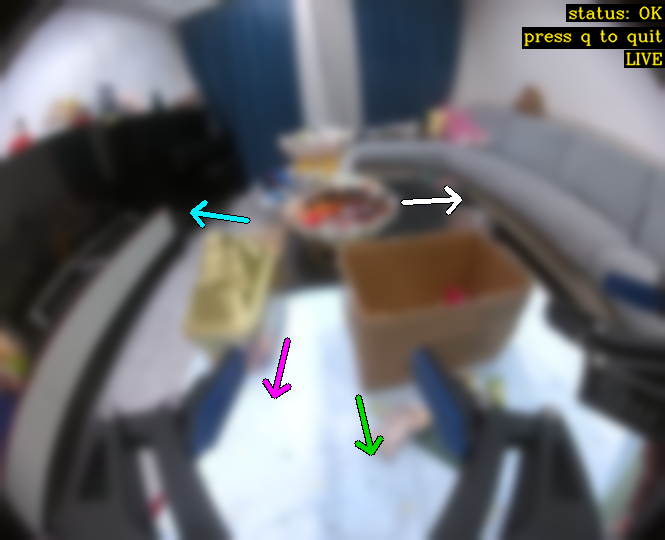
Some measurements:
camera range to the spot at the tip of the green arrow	25.1 centimetres
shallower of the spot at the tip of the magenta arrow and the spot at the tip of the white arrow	the spot at the tip of the magenta arrow
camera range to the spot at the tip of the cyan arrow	189.3 centimetres
